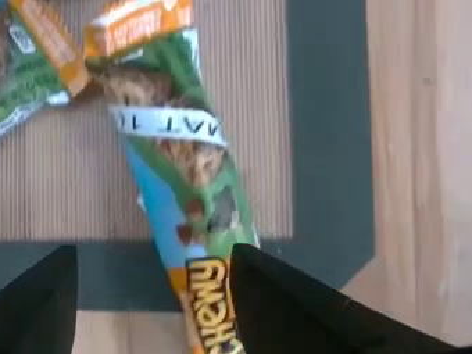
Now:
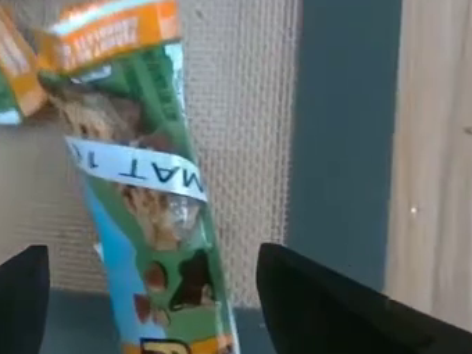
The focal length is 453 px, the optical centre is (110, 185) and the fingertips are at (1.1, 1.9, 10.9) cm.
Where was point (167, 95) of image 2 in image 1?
[189, 67]
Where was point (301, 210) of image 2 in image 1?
[302, 153]
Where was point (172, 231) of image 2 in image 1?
[204, 170]
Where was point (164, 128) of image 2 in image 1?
[189, 92]
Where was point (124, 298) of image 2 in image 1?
[167, 231]
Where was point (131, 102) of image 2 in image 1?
[162, 74]
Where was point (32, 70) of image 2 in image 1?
[78, 58]
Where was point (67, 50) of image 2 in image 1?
[108, 38]
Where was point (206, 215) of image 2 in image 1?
[229, 157]
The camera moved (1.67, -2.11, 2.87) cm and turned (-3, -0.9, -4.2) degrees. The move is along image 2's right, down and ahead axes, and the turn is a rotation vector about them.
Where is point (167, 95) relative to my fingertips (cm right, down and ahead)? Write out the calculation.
Same point in image 1: (189, 67)
Lens distortion: small
Corrected for the turn = (189, 67) rotated by (3, 0.9, 4.2) degrees = (207, 47)
Disparity in y = 47 − 95 = -48 px
Pixels from centre = 47 − 185 = -138 px
Depth = (focal length × move down − pixels from centre × move ahead) ÷ disparity = (453 × (-2.11) − (-138) × 2.87) ÷ (-48) = (-955.83 − (-396.06)) ÷ (-48) = -559.77 ÷ (-48) = 11.7 cm
Right of the camera = (x − centre x) × depth ÷ focal length = (167 − 110) × 11.7 ÷ 453 = 1.5 cm
Down from the camera = (y − centre y) × depth ÷ focal length = (95 − 185) × 11.7 ÷ 453 = -2.3 cm
Offset = (right, down, depth) − fingertips = (1.5, -2.3, 11.7) − (1.1, 1.9, 10.9) = (0.4, -4.2, 0.8) cm
Is that point where the fingertips would close? no
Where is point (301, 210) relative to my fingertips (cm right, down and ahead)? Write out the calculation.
Same point in image 1: (302, 153)
Lens distortion: small
Corrected for the turn = (302, 153) rotated by (3, 0.9, 4.2) degrees = (314, 143)
Disparity in y = 143 − 210 = -67 px
Pixels from centre = 143 − 185 = -42 px
Depth = (focal length × move down − pixels from centre × move ahead) ÷ disparity = (453 × (-2.11) − (-42) × 2.87) ÷ (-67) = (-955.83 − (-120.54)) ÷ (-67) = -835.29 ÷ (-67) = 12.5 cm
Right of the camera = (x − centre x) × depth ÷ focal length = (301 − 110) × 12.5 ÷ 453 = 5.3 cm
Down from the camera = (y − centre y) × depth ÷ focal length = (210 − 185) × 12.5 ÷ 453 = 0.7 cm
Offset = (right, down, depth) − fingertips = (5.3, 0.7, 12.5) − (1.1, 1.9, 10.9) = (4.2, -1.2, 1.6) cm
Is that point where the fingertips would close? no
